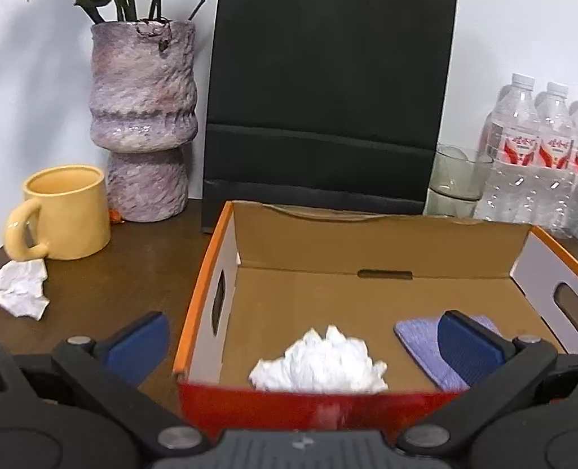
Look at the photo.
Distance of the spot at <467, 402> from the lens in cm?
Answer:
6.9 centimeters
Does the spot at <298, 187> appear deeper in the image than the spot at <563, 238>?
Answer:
no
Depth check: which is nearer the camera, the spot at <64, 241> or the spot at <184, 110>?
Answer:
the spot at <64, 241>
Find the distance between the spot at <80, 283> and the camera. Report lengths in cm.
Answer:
37.4 centimeters
